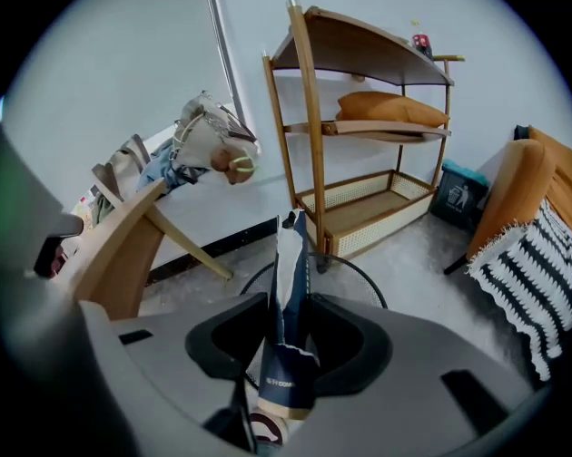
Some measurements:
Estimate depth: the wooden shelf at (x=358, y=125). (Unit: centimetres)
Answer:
19.6 centimetres
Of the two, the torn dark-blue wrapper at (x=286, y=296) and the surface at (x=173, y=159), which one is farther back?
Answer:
the surface at (x=173, y=159)
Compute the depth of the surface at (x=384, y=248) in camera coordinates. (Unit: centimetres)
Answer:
49.1 centimetres
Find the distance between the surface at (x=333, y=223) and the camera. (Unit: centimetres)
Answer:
61.3 centimetres
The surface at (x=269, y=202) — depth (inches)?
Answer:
22.8 inches
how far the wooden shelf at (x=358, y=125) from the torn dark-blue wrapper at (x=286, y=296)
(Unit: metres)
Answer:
0.288 metres
